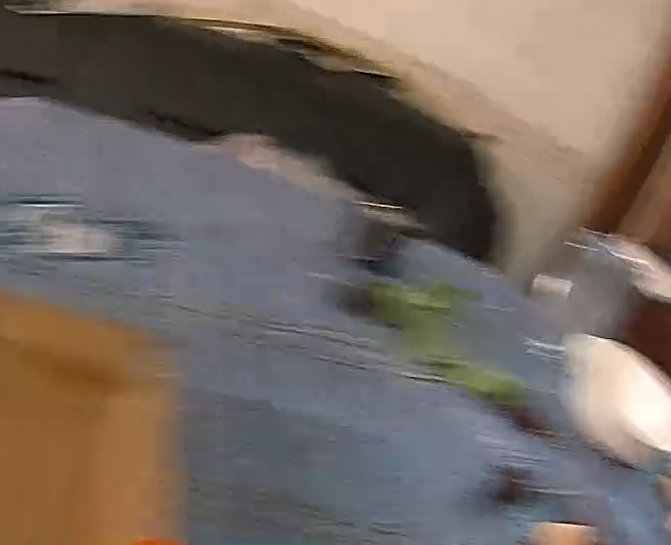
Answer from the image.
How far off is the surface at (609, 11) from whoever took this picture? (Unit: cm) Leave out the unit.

160.7

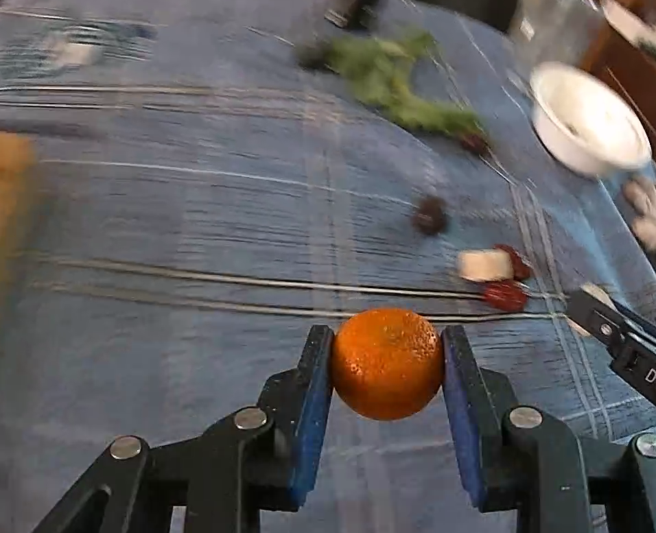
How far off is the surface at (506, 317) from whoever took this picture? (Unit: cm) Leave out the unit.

24.2

